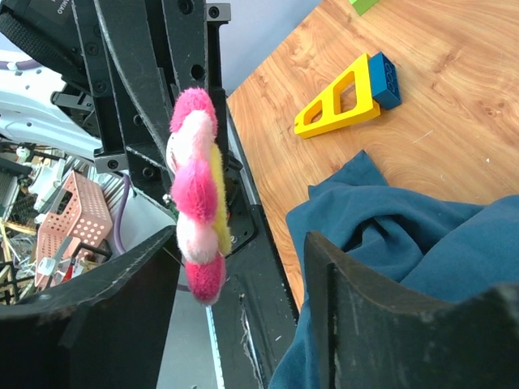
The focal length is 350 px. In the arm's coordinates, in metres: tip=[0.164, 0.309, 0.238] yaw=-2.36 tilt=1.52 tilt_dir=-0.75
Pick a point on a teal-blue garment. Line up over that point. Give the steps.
Teal-blue garment: at (451, 247)
Going straight down, the gripper lands at: (426, 334)
Gap right in the picture ≈ 0.059 m
Gap up in the picture ≈ 0.016 m
Picture right, in the arm's axes = (cos(yaw), sin(yaw)) = (cos(-2.36), sin(-2.36)) = (-0.710, -0.704)
Picture up, in the arm's axes = (-sin(yaw), cos(yaw)) = (0.704, -0.710)
Move = gap right · picture right + gap up · picture up = 0.059 · (-0.710, -0.704) + 0.016 · (0.704, -0.710) = (-0.031, -0.053) m
Target = tip + move = (0.164, 0.309) + (-0.031, -0.053) = (0.133, 0.256) m
Distance to move = √((-0.031)² + (-0.053)²) = 0.061 m
Lined up before moving (within 0.02 m)? 0.061 ≥ 0.02, so no
